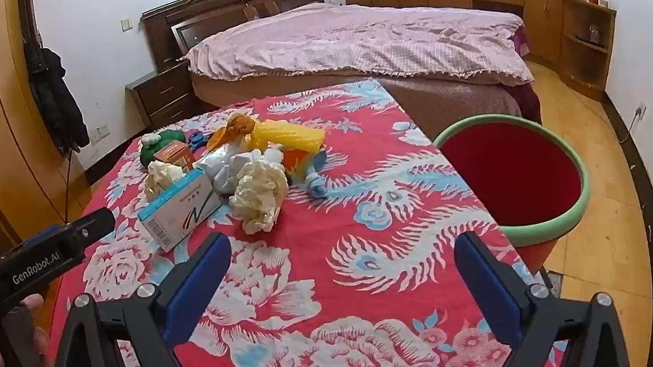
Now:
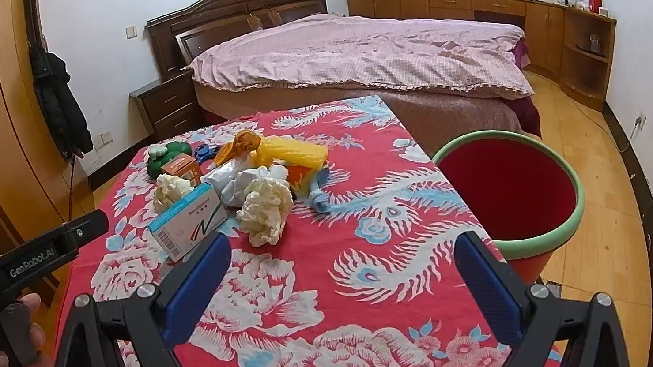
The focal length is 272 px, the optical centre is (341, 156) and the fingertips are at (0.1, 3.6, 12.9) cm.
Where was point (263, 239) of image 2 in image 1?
[257, 225]
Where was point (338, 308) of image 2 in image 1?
[336, 298]
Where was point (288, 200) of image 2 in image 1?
[282, 184]
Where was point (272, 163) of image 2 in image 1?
[266, 147]
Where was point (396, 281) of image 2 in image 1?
[398, 269]
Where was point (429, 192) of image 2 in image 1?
[431, 175]
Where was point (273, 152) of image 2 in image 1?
[267, 135]
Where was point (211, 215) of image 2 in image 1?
[203, 202]
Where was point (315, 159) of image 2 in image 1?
[311, 141]
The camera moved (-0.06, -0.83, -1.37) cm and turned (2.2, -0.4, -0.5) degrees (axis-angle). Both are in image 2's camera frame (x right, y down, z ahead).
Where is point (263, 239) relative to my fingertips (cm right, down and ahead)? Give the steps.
Same point in image 1: (257, 225)
Lens distortion: small
With the camera's turn undone = (257, 225) rotated by (-2.2, 0.4, 0.5) degrees = (258, 235)
Shift in x = 258 - 263 = -5 px, too small to triangulate
Depth by eye ≈ 24.0 cm
Right of the camera ≈ -7.3 cm
Down from the camera ≈ 7.8 cm
Offset = (right, down, depth) - fingertips = (-7.3, 7.8, 24.0) - (0.1, 3.6, 12.9) = (-7.4, 4.2, 11.1) cm
Between the fingers? no
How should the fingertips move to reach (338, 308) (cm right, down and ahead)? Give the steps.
Same point in image 1: (336, 298)
Lens distortion: too large to triangulate
Depth by eye ≈ 19.1 cm
Right of the camera ≈ -0.2 cm
Down from the camera ≈ 12.0 cm
Offset = (right, down, depth) - fingertips = (-0.2, 12.0, 19.1) - (0.1, 3.6, 12.9) = (-0.3, 8.4, 6.2) cm
Between the fingers? no
